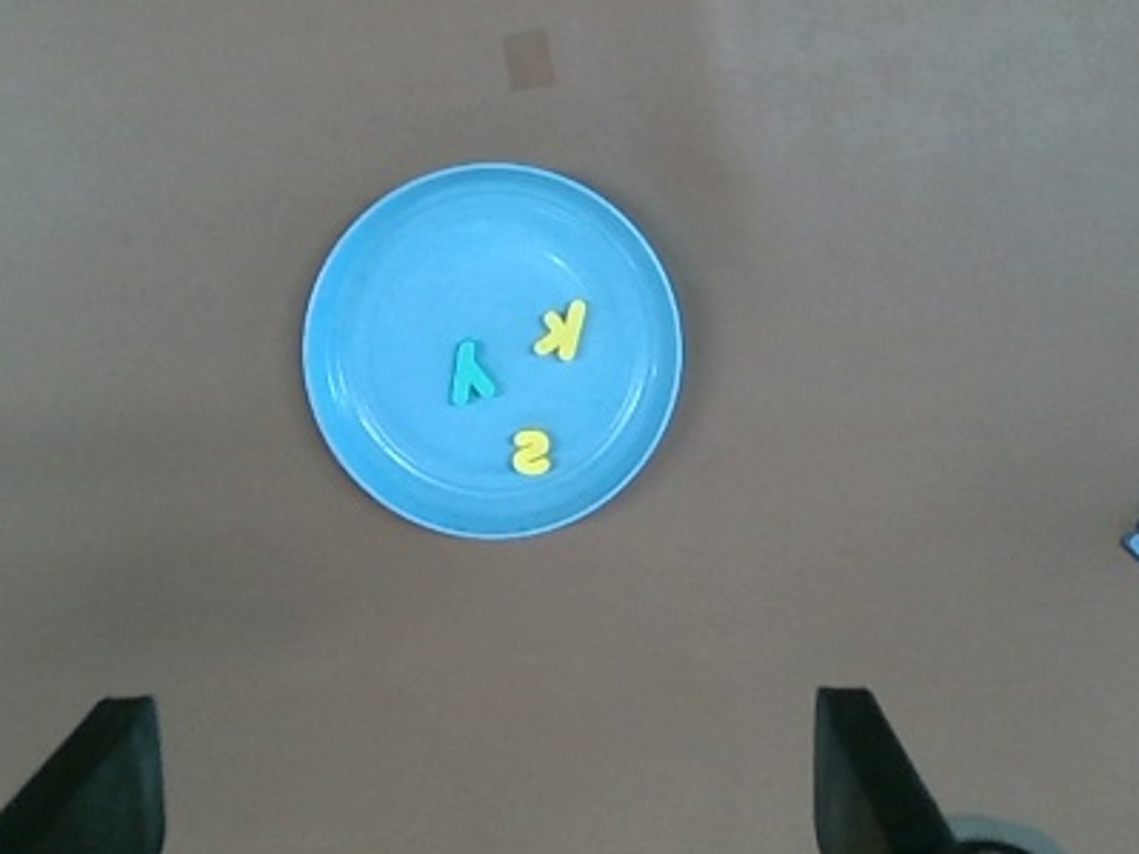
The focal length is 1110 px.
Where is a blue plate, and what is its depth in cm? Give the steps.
Pixel: (506, 441)
Edge pixels: (324, 436), (661, 267)
Apparent span = sqrt((661 - 324)^2 + (436 - 267)^2) = 377 px
True span ≈ 19.8 cm
Distance from the camera = focal length * true span / apparent span = 1110 * 19.8 / 377 = 58.3 cm
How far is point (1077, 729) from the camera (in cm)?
63.0
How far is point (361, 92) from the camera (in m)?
0.591
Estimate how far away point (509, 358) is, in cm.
60.0
